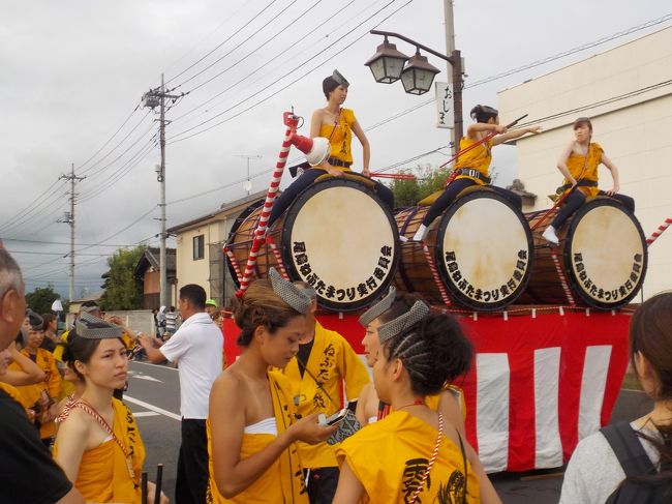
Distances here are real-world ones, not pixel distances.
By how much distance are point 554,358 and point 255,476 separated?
15.8 ft

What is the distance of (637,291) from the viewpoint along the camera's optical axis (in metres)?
7.16

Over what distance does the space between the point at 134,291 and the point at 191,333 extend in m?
37.9

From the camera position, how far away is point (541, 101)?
19562 millimetres

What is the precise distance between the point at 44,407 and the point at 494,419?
3.94 meters

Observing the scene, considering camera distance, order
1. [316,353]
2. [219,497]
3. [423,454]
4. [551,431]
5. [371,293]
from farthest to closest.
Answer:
1. [551,431]
2. [371,293]
3. [316,353]
4. [219,497]
5. [423,454]

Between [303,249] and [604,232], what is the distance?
3558 millimetres

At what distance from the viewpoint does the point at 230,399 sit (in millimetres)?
2336

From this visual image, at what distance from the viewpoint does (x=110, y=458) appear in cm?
259

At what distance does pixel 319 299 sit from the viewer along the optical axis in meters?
5.18

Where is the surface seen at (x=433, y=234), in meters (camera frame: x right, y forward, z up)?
(0.90, 6.04, 0.16)

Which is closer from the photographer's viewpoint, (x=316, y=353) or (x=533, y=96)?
(x=316, y=353)

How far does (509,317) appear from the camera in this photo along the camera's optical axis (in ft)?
20.9

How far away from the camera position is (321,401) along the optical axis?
157 inches

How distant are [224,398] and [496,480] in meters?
4.88

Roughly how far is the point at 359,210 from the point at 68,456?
11.2ft

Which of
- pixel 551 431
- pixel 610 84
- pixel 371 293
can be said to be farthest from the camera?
pixel 610 84

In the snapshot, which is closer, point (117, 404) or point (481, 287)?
point (117, 404)

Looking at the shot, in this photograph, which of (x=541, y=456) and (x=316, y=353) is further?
(x=541, y=456)

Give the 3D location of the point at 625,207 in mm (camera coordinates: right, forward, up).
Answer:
(3194, 7191, 490)

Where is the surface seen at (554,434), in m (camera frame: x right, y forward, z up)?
(2.14, 6.39, -1.78)

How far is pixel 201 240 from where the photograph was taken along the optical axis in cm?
3142

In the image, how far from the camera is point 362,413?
334cm
